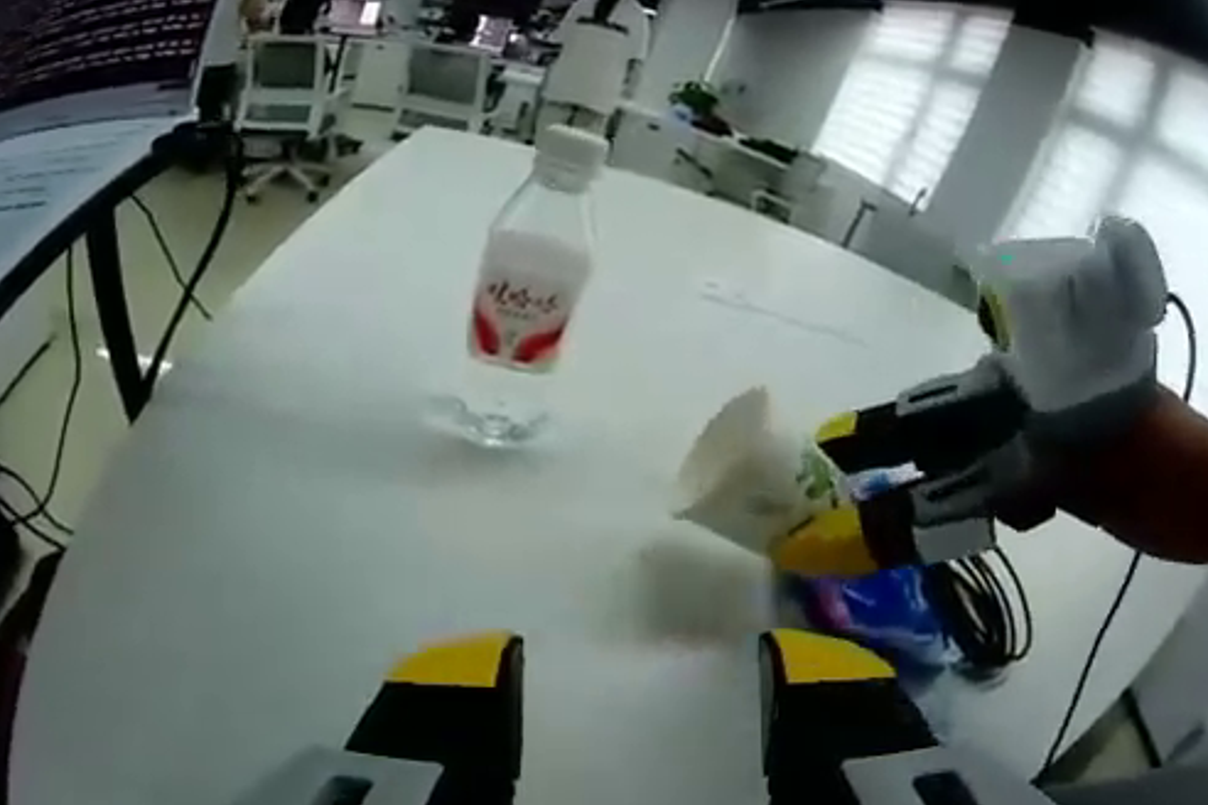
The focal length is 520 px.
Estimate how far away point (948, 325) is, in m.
1.08
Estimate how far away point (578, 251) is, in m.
0.23
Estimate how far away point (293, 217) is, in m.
2.00
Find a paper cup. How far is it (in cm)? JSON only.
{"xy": [757, 474], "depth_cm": 21.0}
